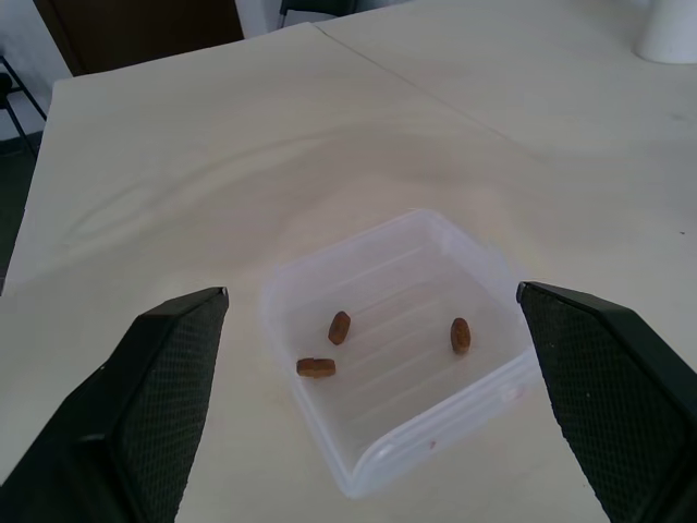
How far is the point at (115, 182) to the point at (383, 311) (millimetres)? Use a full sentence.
The estimated distance from the point at (383, 311) to the point at (115, 182) is 288 mm.
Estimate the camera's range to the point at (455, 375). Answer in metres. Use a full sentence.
The point at (455, 375) has a depth from the camera of 0.209 m.
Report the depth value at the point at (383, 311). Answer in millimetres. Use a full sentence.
The camera sees the point at (383, 311) at a depth of 244 mm.
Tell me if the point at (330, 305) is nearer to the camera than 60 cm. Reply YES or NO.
YES
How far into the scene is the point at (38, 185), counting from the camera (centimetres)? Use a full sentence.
The z-distance from the camera to the point at (38, 185) is 39.9 cm.
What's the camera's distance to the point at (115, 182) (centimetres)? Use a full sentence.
The camera sees the point at (115, 182) at a depth of 38.8 cm.
